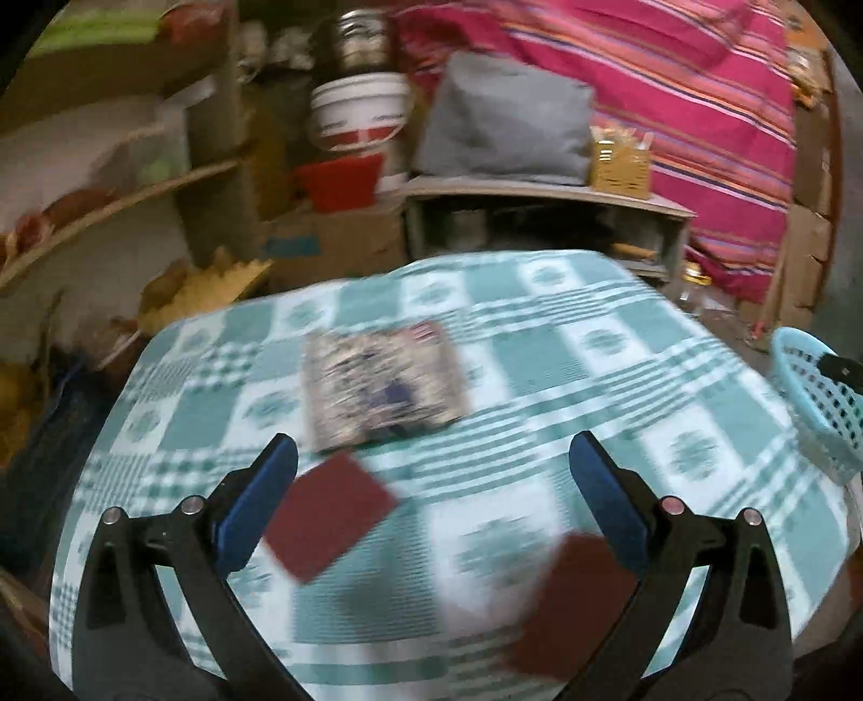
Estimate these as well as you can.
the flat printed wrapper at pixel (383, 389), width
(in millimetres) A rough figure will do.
Approximately 82 millimeters.

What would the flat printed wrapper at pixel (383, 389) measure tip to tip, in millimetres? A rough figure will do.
Approximately 121 millimeters.

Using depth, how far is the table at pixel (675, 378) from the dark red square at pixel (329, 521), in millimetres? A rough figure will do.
Approximately 303 millimeters.

